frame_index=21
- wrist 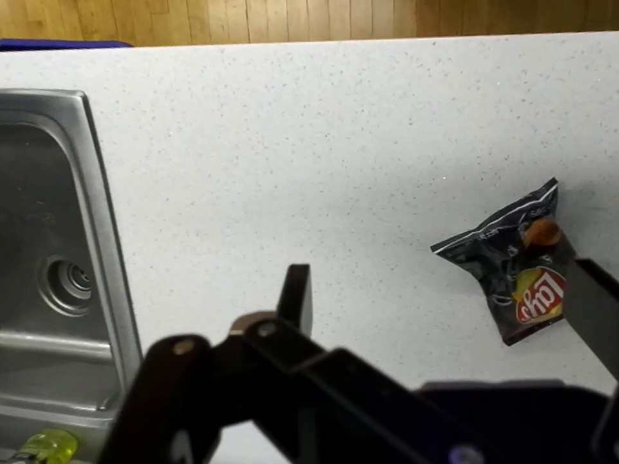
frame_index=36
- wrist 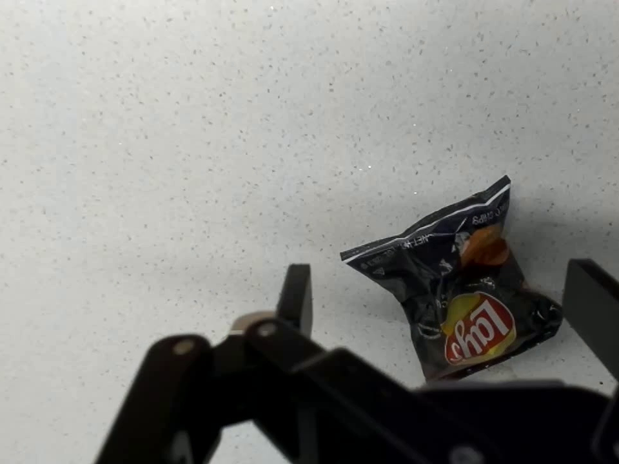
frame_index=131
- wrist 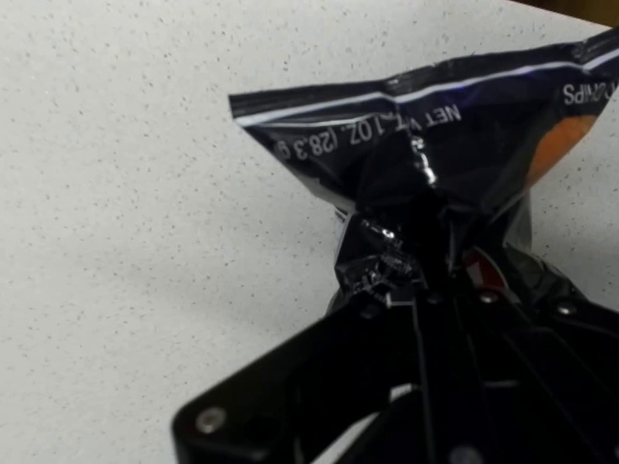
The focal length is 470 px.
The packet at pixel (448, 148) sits 4.9 inches from the camera.
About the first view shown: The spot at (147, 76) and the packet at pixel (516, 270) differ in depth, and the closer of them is the packet at pixel (516, 270).
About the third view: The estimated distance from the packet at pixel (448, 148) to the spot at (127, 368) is 15.7 inches.
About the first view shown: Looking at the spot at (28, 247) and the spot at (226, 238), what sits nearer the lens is the spot at (226, 238).
